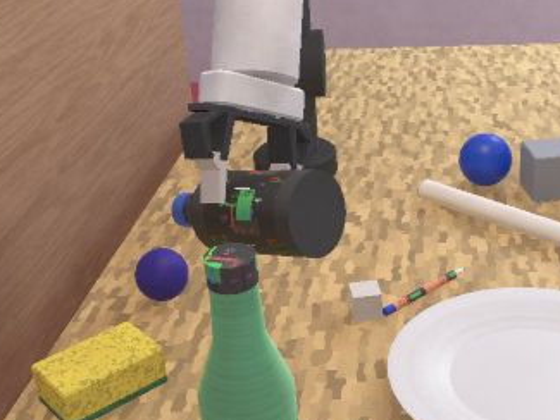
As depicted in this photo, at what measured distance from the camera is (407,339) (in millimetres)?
775

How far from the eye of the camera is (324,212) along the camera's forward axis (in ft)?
2.22

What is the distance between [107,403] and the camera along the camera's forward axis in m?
0.74

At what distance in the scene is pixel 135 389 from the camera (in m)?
0.76

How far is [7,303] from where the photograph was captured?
103.8 centimetres

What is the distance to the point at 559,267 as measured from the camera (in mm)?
893

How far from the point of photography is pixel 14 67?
1057mm

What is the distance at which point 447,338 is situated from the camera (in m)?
0.78

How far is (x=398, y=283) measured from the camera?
0.89 metres
